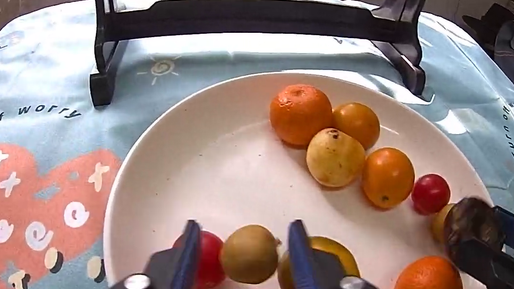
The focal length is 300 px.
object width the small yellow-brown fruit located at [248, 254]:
2.3 cm
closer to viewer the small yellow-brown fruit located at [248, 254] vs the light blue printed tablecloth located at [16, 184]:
the small yellow-brown fruit
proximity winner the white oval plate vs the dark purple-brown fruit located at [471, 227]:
the dark purple-brown fruit
